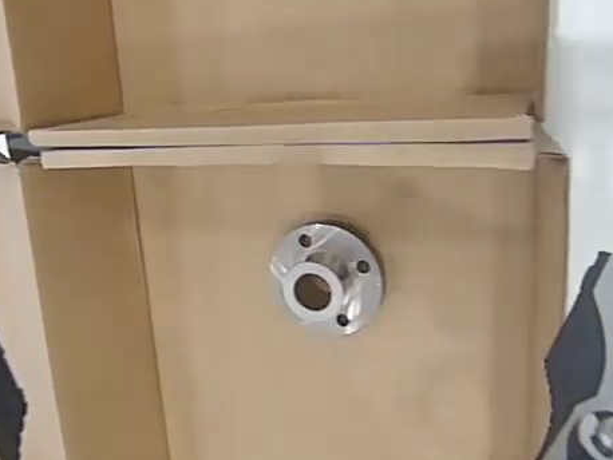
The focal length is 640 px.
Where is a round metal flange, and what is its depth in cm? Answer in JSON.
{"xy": [324, 277], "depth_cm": 28.9}
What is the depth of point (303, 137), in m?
0.229
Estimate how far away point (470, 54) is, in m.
0.262
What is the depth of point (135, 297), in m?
0.357
